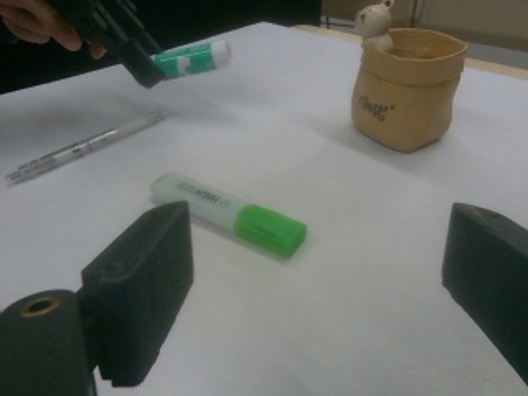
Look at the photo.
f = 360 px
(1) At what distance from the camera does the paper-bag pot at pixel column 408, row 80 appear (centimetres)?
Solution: About 25.7 centimetres.
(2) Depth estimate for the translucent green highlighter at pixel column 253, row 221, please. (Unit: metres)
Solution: About 0.222 metres.
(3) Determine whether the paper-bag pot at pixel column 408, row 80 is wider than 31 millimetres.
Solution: Yes.
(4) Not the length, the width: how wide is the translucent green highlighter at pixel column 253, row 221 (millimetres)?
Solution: About 21 millimetres.
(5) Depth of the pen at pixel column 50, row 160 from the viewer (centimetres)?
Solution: About 30.3 centimetres.
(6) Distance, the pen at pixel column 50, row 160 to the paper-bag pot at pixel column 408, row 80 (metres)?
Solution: About 0.297 metres.
